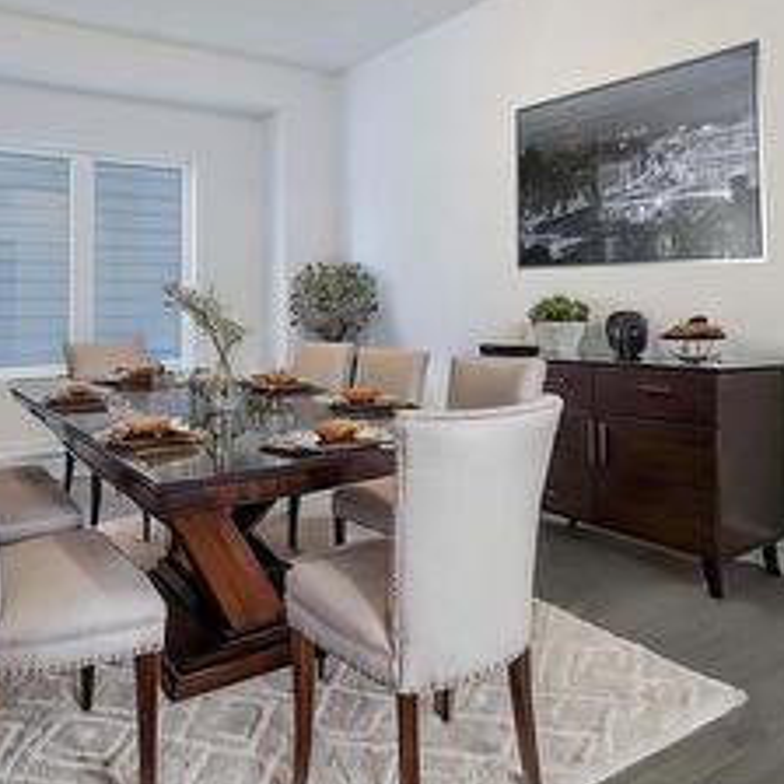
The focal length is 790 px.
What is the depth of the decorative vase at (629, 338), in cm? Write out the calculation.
Endpoints: (626, 309), (626, 361)
Real size ≈ 23.1 cm
Size in the image = 361 - 309 = 52 px
Distance = focal length · real size / size in the image = 790 · 23.1 / 52 = 350.9 cm
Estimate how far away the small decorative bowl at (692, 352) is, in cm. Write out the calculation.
Endpoints: (664, 350), (722, 351)
Real size ≈ 24.0 cm
Size in the image = √((722 - 664)² + (351 - 350)²) = 58 px
Distance = focal length · real size / size in the image = 790 · 24.0 / 58 = 326.9 cm
